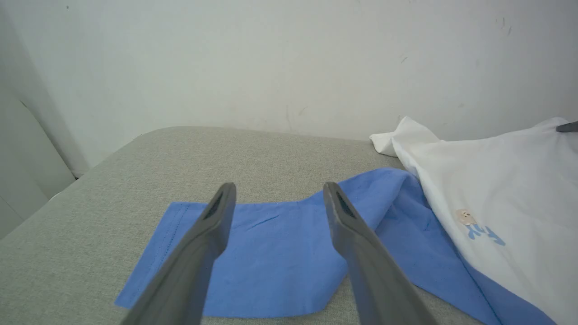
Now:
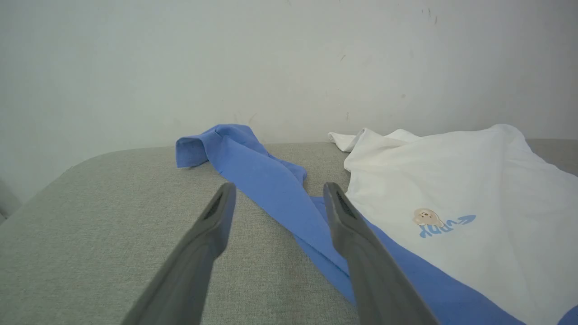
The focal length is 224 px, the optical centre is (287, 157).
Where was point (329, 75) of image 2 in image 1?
[386, 76]
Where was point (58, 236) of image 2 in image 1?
[138, 190]
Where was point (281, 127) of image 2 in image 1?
[329, 122]
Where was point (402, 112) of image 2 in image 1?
[457, 122]
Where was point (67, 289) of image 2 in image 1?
[148, 234]
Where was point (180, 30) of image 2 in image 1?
[250, 21]
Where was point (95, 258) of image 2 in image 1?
[171, 213]
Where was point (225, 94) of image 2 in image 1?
[281, 85]
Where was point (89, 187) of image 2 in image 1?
[161, 153]
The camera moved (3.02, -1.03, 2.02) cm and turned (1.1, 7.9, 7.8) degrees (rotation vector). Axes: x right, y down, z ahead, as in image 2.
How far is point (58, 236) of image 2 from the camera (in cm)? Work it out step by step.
In image 1: (138, 190)
Lens distortion: too large to triangulate
Depth ≈ 22.5 cm
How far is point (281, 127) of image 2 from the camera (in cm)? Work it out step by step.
In image 1: (329, 122)
Lens distortion: small
With the camera's turn undone = (329, 122) rotated by (-1.1, -7.9, -7.8) degrees = (293, 124)
Parallax in x = 293 - 281 = 12 px
Pixels from centre = 293 - 287 = 6 px
Depth = (focal length × move right - pixels from centre × move ahead) / parallax = (224 × 3.02 - 6 × 2.02) / 12 = (676.48 - 12.12) / 12 = 664.36 / 12 = 55.4 cm
